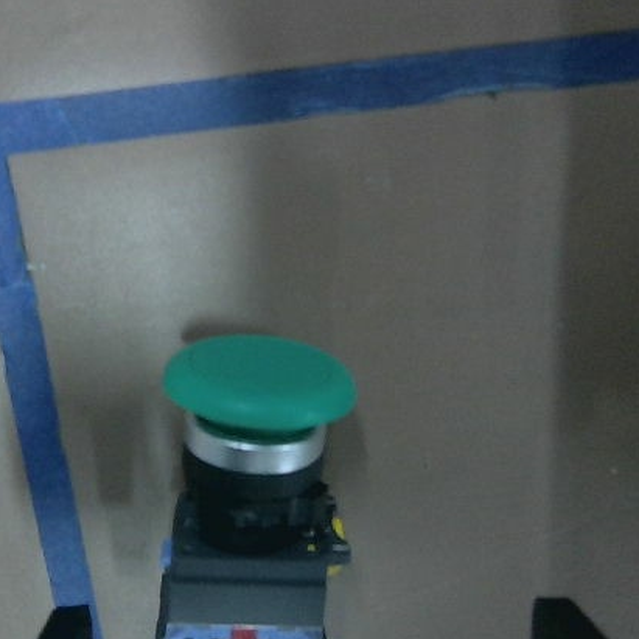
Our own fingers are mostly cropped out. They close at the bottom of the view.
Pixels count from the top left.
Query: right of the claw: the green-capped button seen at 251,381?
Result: No
